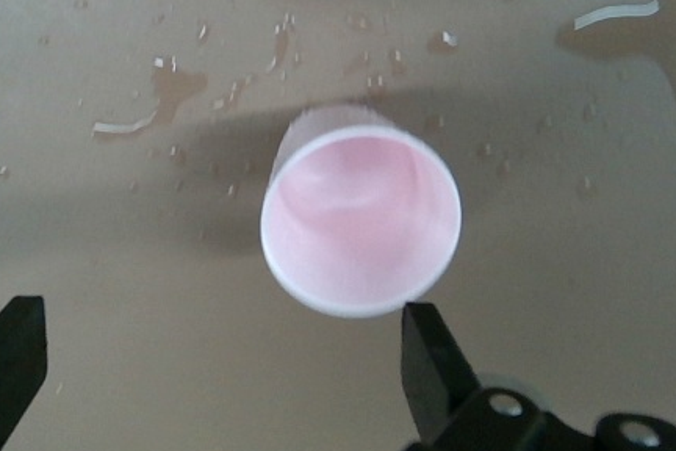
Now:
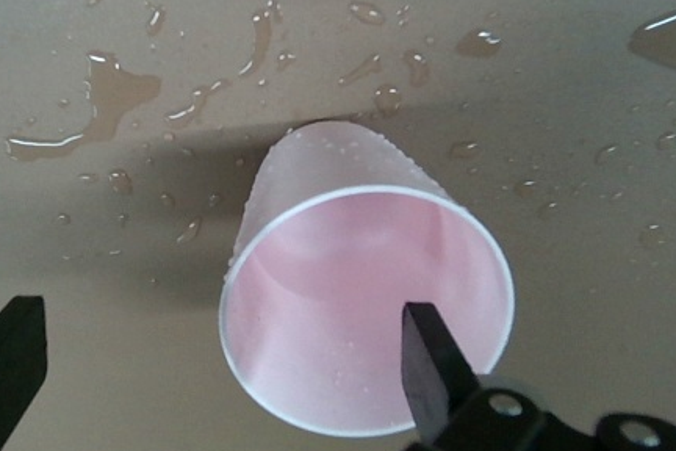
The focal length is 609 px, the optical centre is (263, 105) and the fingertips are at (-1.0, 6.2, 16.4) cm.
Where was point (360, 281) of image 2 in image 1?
[360, 221]
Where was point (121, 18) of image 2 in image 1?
[177, 32]
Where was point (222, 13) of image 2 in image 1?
[252, 26]
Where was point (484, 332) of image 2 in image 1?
[441, 239]
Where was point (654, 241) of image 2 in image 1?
[589, 194]
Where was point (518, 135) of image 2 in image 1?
[477, 111]
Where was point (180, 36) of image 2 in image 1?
[221, 44]
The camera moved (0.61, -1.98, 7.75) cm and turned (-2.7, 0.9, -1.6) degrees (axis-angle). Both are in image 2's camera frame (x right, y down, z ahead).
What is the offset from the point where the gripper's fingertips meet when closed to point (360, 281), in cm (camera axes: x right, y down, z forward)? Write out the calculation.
In image 1: (360, 221)
Lens distortion: small
With the camera's turn undone = (360, 221) rotated by (2.7, -0.9, 1.6) degrees = (347, 194)
Disparity in y = 194 - 281 = -87 px
Pixels from centre = 194 - 105 = 89 px
Depth = (focal length * move down - pixels from centre * move ahead) / disparity = (609 * (-1.98) - 89 * 7.75) / (-87) = (-1205.82 - 689.75) / (-87) = -1895.57 / (-87) = 21.8 cm
Right of the camera = (x - centre x) * depth / focal length = (360 - 263) * 21.8 / 609 = 3.5 cm
Down from the camera = (y - centre y) * depth / focal length = (281 - 105) * 21.8 / 609 = 6.3 cm
From the fingertips = (right, down, depth) - fingertips = (3.5, 6.3, 21.8) - (-1.0, 6.2, 16.4) = (4.5, 0.1, 5.4) cm
Between the fingers? no
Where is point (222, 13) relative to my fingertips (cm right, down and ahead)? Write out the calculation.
In image 1: (252, 26)
Lens distortion: small
With the camera's turn undone = (252, 26) rotated by (2.7, -0.9, 1.6) degrees = (245, -4)
Disparity in x = 245 - 222 = 23 px
Pixels from centre = 245 - 263 = -18 px
Depth = (focal length * move right - pixels from centre * move ahead) / disparity = (609 * 0.61 - (-18) * 7.75) / 23 = (371.49 - (-139.5)) / 23 = 510.99 / 23 = 22.2 cm
Right of the camera = (x - centre x) * depth / focal length = (222 - 263) * 22.2 / 609 = -1.5 cm
Down from the camera = (y - centre y) * depth / focal length = (13 - 105) * 22.2 / 609 = -3.4 cm
From the fingertips = (right, down, depth) - fingertips = (-1.5, -3.4, 22.2) - (-1.0, 6.2, 16.4) = (-0.5, -9.6, 5.8) cm
Between the fingers? no
